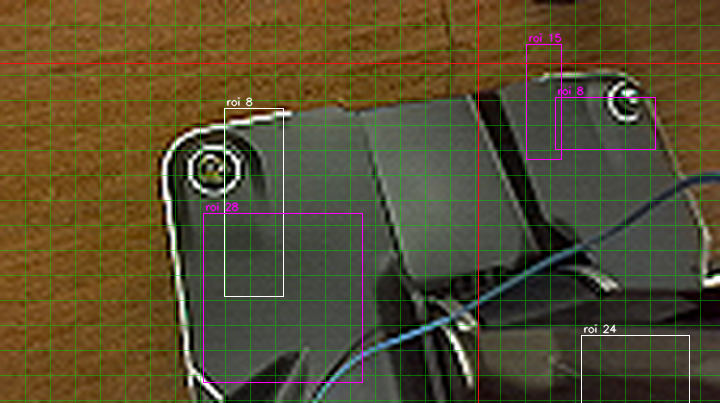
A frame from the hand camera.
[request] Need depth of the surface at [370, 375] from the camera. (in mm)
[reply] 398
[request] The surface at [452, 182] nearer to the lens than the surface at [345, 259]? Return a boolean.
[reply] False
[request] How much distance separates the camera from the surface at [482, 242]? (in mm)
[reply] 488
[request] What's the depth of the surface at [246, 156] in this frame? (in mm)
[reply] 446
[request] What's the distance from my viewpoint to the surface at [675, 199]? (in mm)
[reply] 527
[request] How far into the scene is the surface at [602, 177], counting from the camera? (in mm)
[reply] 519
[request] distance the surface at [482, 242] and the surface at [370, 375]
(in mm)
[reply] 211
